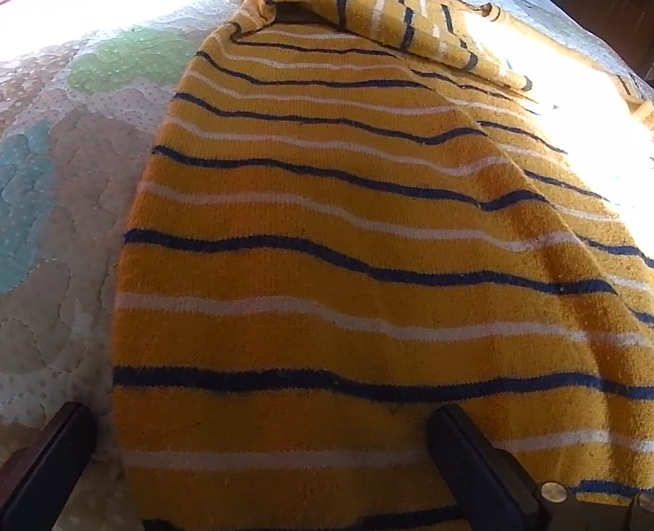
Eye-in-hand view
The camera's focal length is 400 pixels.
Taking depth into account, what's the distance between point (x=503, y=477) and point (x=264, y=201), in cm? 10.7 centimetres.
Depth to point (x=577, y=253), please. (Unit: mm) 136 millimetres.
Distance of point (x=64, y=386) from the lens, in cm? 9.1 centimetres.
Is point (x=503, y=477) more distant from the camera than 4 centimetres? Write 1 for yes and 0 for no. 1
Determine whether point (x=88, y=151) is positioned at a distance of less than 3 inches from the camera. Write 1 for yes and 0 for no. 0
